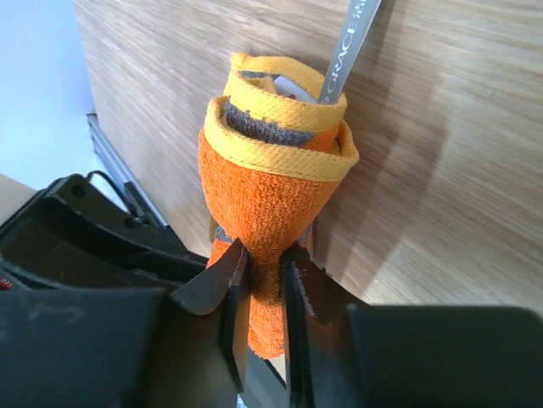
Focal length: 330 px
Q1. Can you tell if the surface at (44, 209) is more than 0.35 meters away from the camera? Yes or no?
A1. No

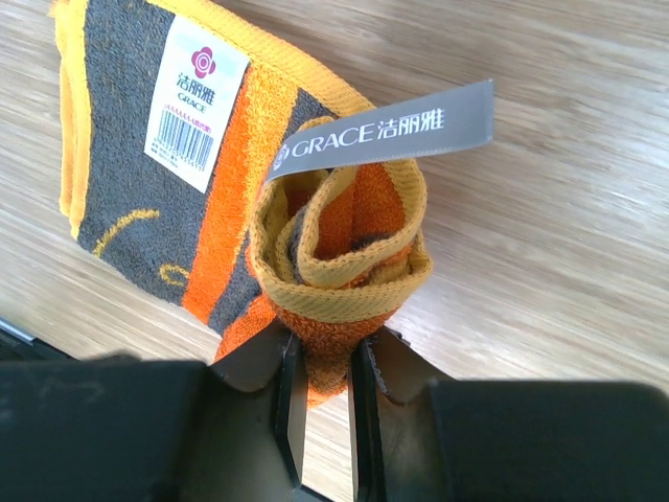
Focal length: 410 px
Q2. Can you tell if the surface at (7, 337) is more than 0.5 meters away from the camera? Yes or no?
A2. No

